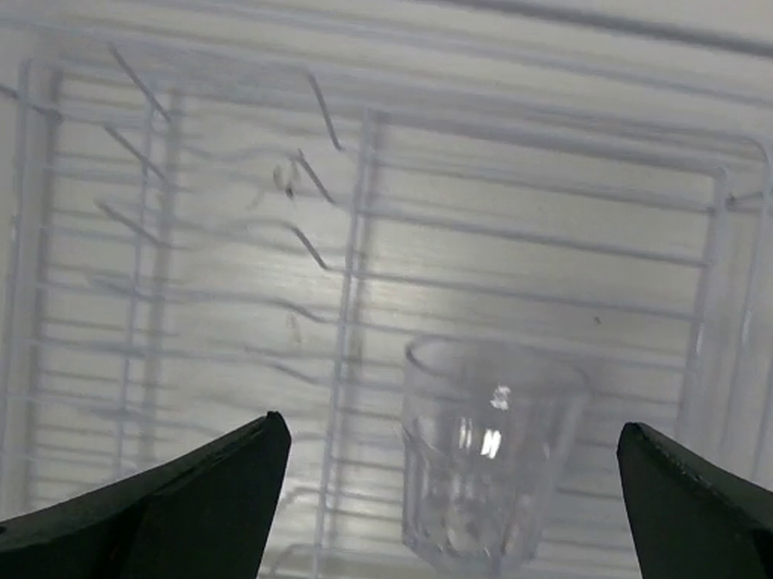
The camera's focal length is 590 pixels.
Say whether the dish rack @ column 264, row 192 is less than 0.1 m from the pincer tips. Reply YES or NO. NO
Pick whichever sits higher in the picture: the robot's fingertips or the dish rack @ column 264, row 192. the dish rack @ column 264, row 192
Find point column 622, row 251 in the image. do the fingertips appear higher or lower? lower
